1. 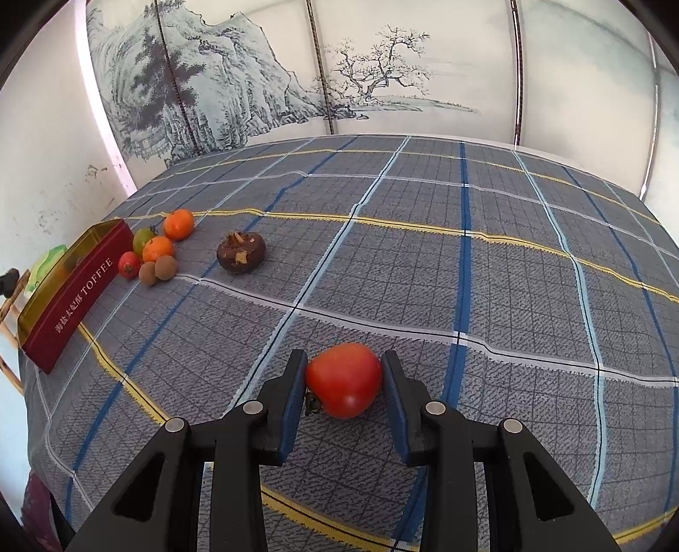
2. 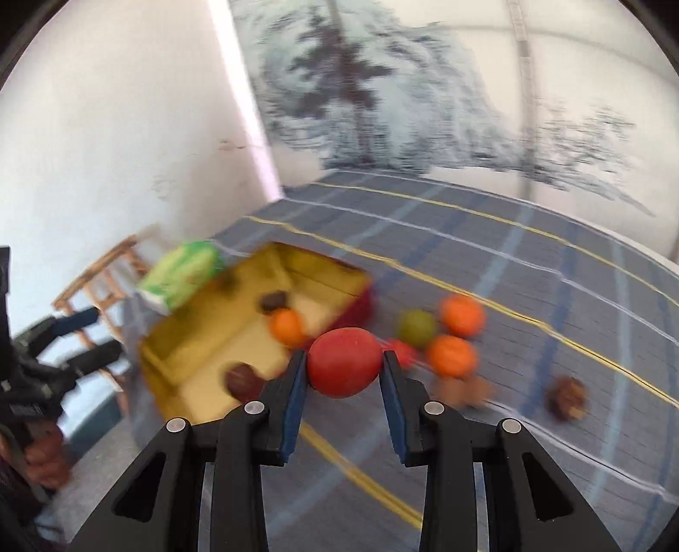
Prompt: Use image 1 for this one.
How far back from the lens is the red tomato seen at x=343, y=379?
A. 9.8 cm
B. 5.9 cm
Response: A

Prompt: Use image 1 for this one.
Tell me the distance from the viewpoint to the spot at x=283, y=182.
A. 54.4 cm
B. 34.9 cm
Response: B

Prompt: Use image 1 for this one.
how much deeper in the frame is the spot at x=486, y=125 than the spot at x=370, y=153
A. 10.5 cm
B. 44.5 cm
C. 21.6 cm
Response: A

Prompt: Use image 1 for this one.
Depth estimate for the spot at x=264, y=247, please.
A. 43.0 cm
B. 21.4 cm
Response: B

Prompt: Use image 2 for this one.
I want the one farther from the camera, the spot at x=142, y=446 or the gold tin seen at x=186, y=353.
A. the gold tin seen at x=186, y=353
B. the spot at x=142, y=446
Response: A

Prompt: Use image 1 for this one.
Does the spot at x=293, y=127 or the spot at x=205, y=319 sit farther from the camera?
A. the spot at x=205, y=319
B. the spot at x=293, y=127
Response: B

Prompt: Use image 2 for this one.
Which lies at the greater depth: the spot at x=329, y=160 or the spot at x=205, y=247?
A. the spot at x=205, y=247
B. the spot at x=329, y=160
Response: B

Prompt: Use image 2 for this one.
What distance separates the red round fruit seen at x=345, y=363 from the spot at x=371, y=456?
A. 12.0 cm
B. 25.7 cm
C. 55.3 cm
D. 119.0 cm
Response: A

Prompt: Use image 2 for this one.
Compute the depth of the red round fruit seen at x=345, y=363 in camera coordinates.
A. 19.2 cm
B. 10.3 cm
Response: B

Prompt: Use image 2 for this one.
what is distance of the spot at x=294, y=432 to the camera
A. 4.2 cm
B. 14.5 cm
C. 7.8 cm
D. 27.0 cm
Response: C

